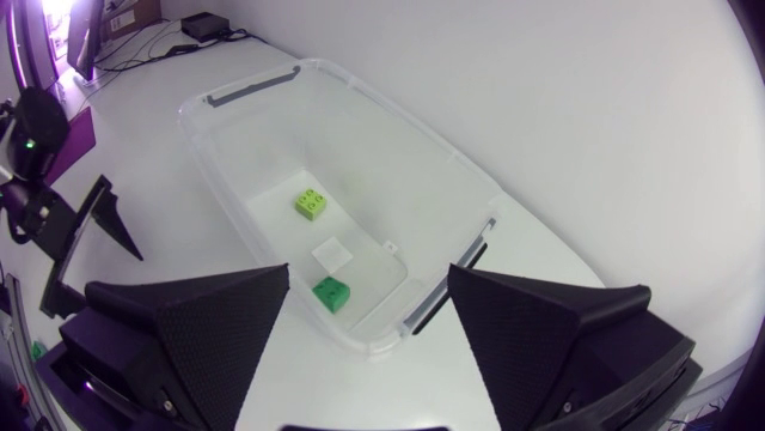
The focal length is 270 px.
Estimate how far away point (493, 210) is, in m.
0.219
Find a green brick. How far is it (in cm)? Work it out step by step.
Location: (330, 291)
Opposite edges: (321, 281), (343, 303)
Size in pixels = √((343 − 321)² + (303 − 281)²) = 31 px
True size ≈ 3.5 cm
Depth = focal length × true size ÷ size in pixels = 270 × 3.5 ÷ 31 = 30.5 cm
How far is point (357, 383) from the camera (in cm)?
25.5
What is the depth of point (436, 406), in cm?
25.0
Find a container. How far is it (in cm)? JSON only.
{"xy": [293, 131], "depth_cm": 35.3}
